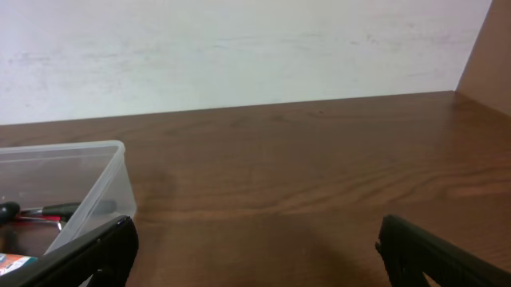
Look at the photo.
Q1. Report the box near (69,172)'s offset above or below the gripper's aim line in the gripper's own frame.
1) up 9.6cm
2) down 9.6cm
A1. 2

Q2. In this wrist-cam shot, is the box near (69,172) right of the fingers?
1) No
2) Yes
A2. 1

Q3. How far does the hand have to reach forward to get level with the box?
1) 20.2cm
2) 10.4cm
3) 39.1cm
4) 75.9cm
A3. 1

